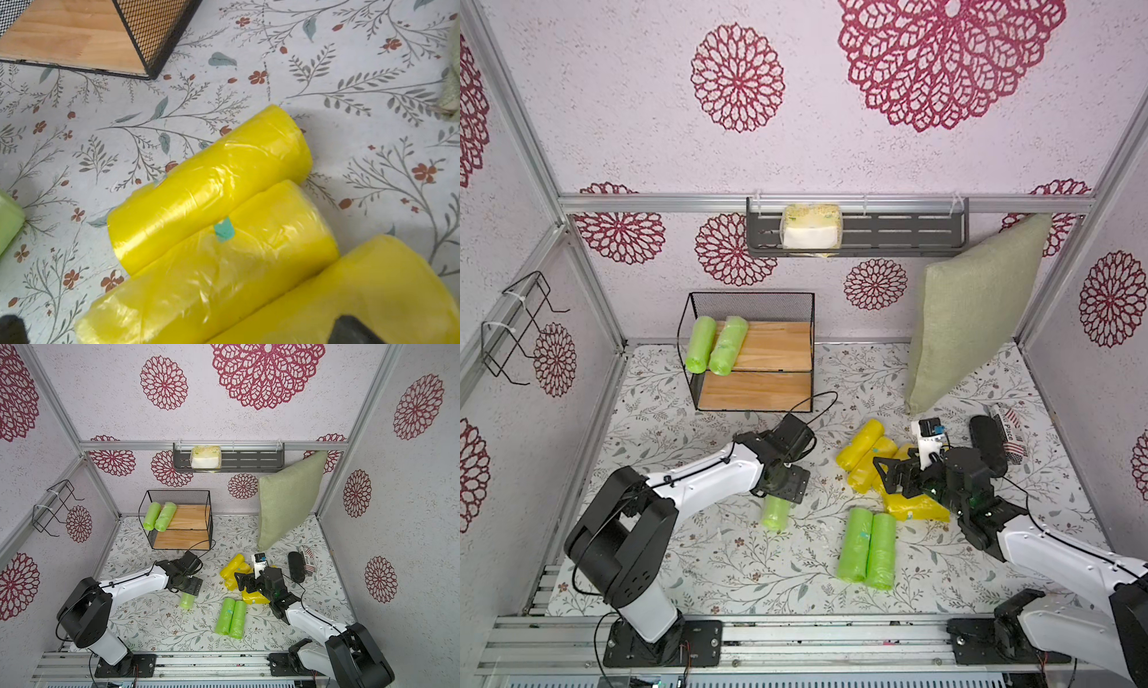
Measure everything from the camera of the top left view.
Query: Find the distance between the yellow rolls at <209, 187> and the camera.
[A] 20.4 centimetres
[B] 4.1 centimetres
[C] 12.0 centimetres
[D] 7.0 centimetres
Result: A
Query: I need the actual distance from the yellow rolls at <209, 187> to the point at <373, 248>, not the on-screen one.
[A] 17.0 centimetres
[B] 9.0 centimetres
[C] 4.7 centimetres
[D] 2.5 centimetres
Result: B
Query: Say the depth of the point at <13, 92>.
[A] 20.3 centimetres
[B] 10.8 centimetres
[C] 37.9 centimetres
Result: C
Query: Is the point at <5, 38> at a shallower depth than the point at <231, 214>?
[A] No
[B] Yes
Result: A
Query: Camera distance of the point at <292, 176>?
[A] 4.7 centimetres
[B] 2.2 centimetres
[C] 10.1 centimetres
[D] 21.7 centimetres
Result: D
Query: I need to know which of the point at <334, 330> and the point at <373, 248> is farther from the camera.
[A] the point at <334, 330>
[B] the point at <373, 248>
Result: B
